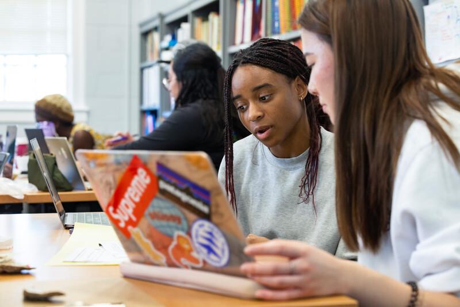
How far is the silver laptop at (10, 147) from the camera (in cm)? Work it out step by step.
Edge pixels: (12, 125), (7, 162)
Real size ≈ 21.1 cm
Size in pixels = √((12 - 7)² + (162 - 125)²) = 37 px
Focal length ≈ 600 px
Distance from the camera = focal length × real size / size in pixels = 600 × 21.1 / 37 = 342.2 cm
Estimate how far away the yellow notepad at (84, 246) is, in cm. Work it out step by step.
Edge pixels: (51, 260), (128, 259)
Real size ≈ 16.9 cm
Size in pixels = √((128 - 51)² + (260 - 259)²) = 77 px
Distance from the camera = focal length × real size / size in pixels = 600 × 16.9 / 77 = 131.7 cm
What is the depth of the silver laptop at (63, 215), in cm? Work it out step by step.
Edge pixels: (30, 139), (110, 225)
Real size ≈ 33.4 cm
Size in pixels = √((110 - 30)² + (225 - 139)²) = 117 px
Distance from the camera = focal length × real size / size in pixels = 600 × 33.4 / 117 = 171.3 cm
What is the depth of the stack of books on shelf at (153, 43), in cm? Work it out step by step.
Edge pixels: (153, 30), (151, 61)
Real size ≈ 27.4 cm
Size in pixels = √((153 - 151)² + (61 - 30)²) = 31 px
Distance from the camera = focal length × real size / size in pixels = 600 × 27.4 / 31 = 530.3 cm
